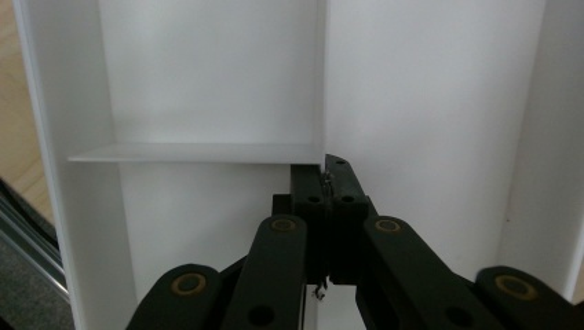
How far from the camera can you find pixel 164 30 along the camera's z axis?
0.136 meters

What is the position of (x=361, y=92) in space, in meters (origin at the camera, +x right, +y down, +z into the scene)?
(0.032, -0.034, 0.140)

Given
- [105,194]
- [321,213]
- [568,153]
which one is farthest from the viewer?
[105,194]

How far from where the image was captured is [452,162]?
0.150 m

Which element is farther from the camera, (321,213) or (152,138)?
(152,138)

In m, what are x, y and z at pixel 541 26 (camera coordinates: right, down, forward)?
(0.113, -0.063, 0.134)

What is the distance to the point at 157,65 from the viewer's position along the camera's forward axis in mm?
138

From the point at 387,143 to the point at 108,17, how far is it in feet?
0.436

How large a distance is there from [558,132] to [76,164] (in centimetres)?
19.5

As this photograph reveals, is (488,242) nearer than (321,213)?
No

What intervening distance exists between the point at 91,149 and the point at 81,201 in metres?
0.022

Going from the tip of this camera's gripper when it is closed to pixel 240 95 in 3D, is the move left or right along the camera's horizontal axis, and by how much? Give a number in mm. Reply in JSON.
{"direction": "left", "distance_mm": 34}

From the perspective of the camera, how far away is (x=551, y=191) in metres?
0.141

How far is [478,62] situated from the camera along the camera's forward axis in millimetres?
137

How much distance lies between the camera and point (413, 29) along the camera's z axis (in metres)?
0.132

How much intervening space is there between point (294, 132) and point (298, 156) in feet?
0.071

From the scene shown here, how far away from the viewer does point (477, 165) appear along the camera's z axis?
0.495 ft

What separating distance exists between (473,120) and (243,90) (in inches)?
4.42

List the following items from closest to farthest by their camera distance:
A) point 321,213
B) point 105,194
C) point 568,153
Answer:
point 321,213 < point 568,153 < point 105,194

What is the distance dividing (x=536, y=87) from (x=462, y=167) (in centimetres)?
4.9

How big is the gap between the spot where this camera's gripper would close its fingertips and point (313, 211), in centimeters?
3.0

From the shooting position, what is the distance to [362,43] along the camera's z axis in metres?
0.133

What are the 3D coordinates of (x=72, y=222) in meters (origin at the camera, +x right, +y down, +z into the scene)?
(-0.084, 0.022, 0.114)

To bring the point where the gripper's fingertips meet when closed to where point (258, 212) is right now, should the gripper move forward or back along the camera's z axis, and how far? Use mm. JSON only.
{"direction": "forward", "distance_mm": 42}

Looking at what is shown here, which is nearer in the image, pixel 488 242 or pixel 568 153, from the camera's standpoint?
pixel 568 153

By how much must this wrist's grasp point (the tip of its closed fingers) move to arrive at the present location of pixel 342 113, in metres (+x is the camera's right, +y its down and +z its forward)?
(0.013, -0.031, 0.022)

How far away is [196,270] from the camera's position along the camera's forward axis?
63 millimetres
